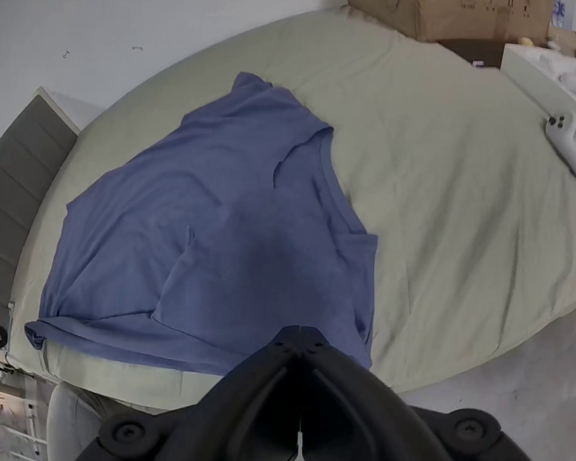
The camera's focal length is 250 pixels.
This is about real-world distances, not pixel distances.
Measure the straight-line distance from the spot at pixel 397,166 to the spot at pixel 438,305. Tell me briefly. My estimate is 0.167 metres.
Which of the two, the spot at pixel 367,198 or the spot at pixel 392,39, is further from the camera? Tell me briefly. The spot at pixel 392,39.
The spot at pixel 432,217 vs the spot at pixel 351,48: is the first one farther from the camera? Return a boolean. False
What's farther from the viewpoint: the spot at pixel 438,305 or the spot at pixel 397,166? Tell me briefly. The more distant is the spot at pixel 397,166.
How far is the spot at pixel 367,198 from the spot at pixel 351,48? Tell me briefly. About 0.440 metres, straight-line.
